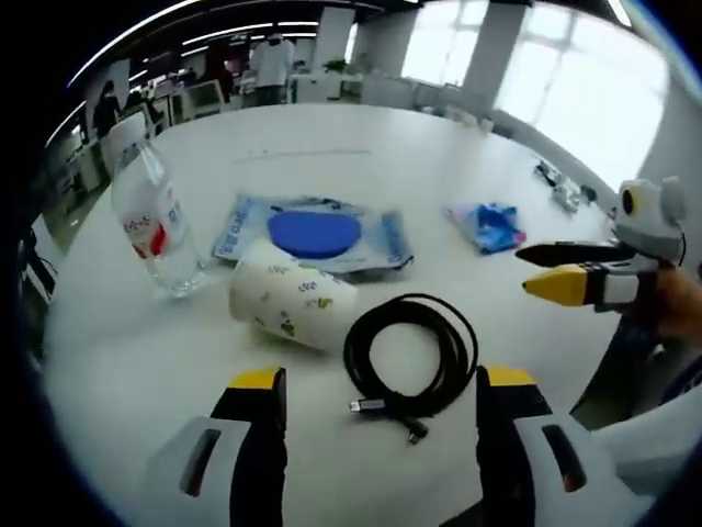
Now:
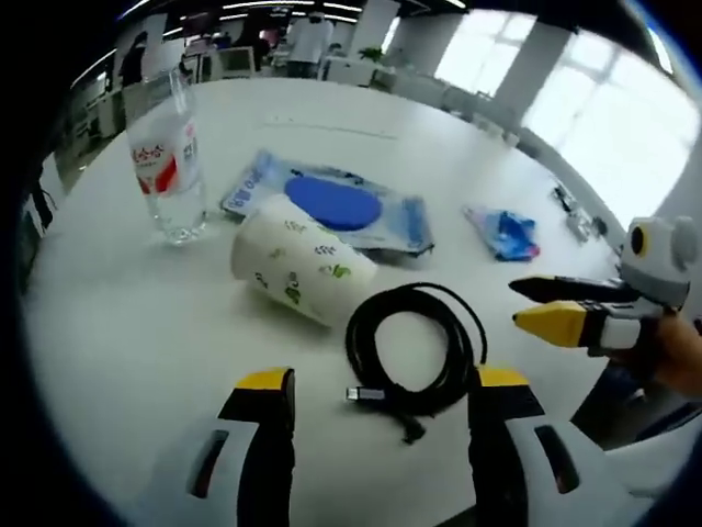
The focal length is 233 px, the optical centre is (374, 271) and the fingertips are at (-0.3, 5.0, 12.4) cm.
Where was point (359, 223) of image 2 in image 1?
[341, 247]
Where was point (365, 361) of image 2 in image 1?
[363, 375]
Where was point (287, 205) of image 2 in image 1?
[269, 250]
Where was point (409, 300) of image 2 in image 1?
[399, 312]
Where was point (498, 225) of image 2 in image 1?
[478, 220]
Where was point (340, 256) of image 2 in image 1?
[322, 289]
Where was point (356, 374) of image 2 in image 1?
[357, 388]
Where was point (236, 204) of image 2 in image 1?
[226, 250]
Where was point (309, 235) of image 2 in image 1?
[292, 275]
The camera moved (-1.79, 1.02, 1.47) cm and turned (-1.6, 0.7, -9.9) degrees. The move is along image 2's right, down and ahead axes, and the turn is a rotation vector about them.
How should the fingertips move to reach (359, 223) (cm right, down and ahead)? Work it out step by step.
Match in image 1: (341, 247)
Lens distortion: small
Corrected for the turn = (341, 247) rotated by (1.6, -0.7, 9.9) degrees = (343, 235)
Shift in x = 343 − 359 = -16 px
Pixels from centre = 343 − 374 = -31 px
Depth = (focal length × move right − pixels from centre × move ahead) ÷ shift = (233 × (-1.79) − (-31) × 1.47) ÷ (-16) = (-417.07 − (-45.57)) ÷ (-16) = -371.5 ÷ (-16) = 23.2 cm
Right of the camera = (x − centre x) × depth ÷ focal length = (359 − 374) × 23.2 ÷ 233 = -1.5 cm
Down from the camera = (y − centre y) × depth ÷ focal length = (223 − 271) × 23.2 ÷ 233 = -4.8 cm
Offset = (right, down, depth) − fingertips = (-1.5, -4.8, 23.2) − (-0.3, 5.0, 12.4) = (-1.2, -9.8, 10.8) cm
Between the fingers? no
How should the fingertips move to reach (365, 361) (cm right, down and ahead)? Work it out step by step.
Match in image 1: (363, 375)
Lens distortion: too large to triangulate
Depth by eye ≈ 15.2 cm
Right of the camera ≈ -0.6 cm
Down from the camera ≈ 6.2 cm
Offset = (right, down, depth) − fingertips = (-0.6, 6.2, 15.2) − (-0.3, 5.0, 12.4) = (-0.3, 1.2, 2.8) cm
Between the fingers? no
